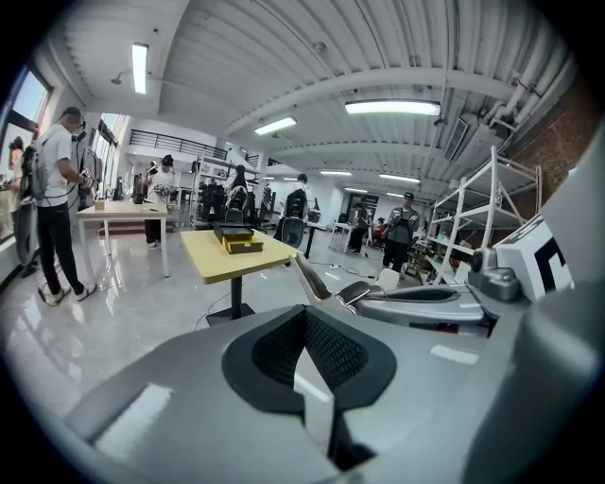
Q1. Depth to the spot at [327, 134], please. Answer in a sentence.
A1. The spot at [327, 134] has a depth from the camera of 902.9 centimetres.

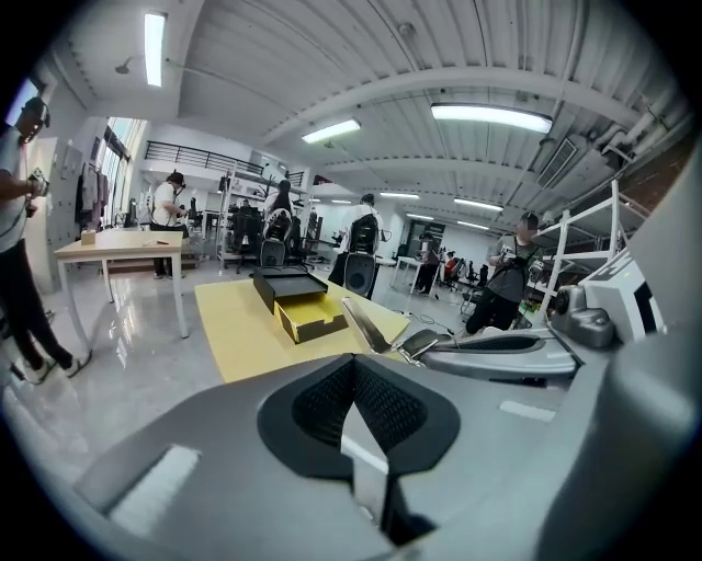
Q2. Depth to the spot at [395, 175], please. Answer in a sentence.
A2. The spot at [395, 175] has a depth from the camera of 1193.5 centimetres.

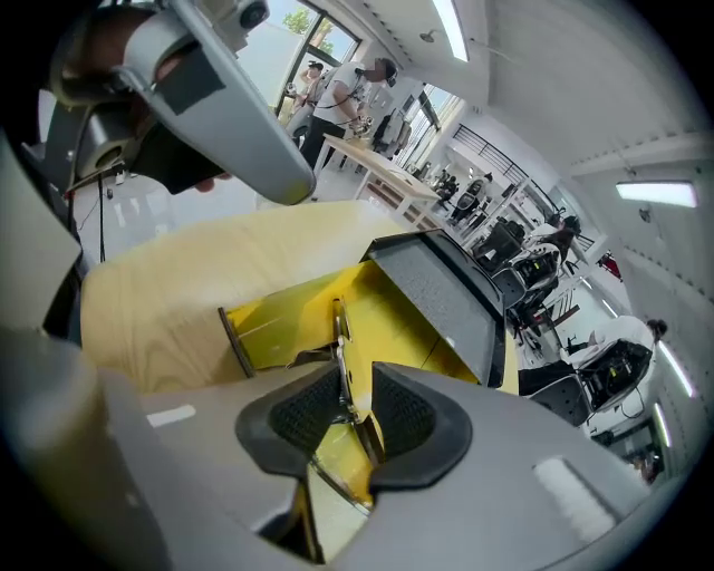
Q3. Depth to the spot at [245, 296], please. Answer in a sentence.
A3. The spot at [245, 296] has a depth from the camera of 66.2 centimetres.

